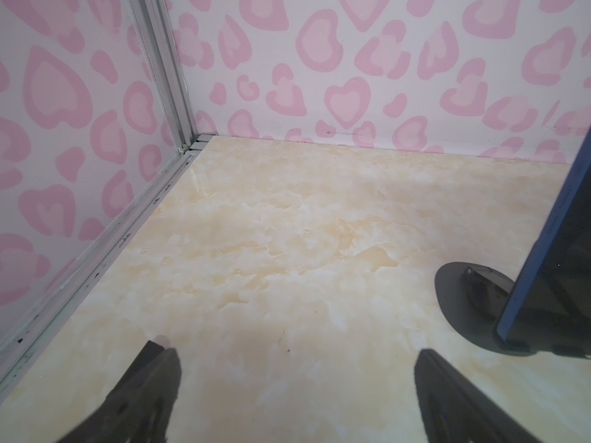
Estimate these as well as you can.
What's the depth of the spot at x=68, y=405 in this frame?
169 mm.

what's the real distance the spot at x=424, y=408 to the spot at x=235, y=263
195 mm.

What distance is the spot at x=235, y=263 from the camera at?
250 mm.

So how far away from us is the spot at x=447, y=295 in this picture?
224 mm.

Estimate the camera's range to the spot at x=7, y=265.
241 mm.

